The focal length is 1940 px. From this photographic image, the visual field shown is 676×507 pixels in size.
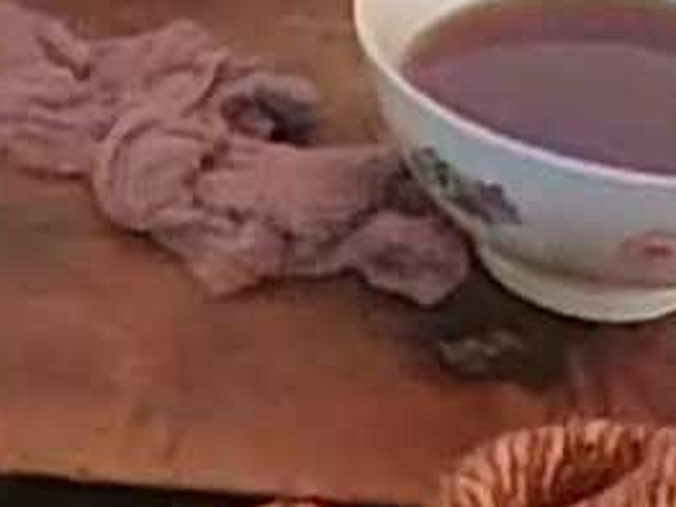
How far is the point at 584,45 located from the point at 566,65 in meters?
0.010

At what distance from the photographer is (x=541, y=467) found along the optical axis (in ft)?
1.210

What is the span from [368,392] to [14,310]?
116 millimetres

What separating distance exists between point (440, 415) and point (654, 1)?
17.2cm

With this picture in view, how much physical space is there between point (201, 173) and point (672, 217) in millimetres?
166

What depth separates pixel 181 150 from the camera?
25.69 inches

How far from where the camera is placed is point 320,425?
58.2cm

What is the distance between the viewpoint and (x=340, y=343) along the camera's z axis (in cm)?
60.9

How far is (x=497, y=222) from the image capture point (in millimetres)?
588

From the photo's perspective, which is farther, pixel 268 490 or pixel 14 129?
pixel 14 129

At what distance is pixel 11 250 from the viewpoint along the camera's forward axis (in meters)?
0.643

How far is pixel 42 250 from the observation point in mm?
641

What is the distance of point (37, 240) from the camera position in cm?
64.6

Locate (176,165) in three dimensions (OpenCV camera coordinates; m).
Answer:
(-0.054, -0.029, 0.649)

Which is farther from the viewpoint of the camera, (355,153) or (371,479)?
(355,153)

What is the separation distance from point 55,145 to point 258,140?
7.1cm

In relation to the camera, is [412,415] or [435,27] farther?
[435,27]

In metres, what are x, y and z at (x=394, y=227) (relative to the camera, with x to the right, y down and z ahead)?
(0.018, -0.008, 0.635)

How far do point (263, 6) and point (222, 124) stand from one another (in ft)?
0.398

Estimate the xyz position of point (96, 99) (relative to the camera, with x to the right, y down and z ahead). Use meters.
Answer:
(-0.084, -0.054, 0.672)

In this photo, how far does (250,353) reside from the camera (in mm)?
607
